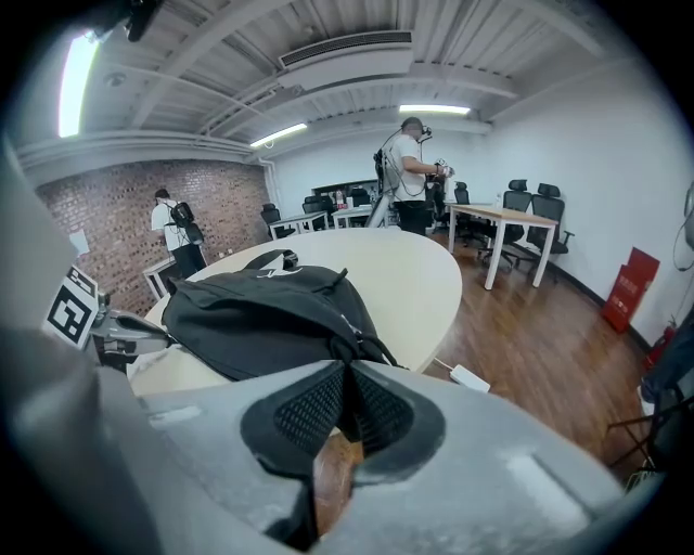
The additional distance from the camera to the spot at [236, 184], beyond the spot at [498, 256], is 1.87 metres.
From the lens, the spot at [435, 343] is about 0.18 metres away.
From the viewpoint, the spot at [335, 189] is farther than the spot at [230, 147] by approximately 1.73 metres.
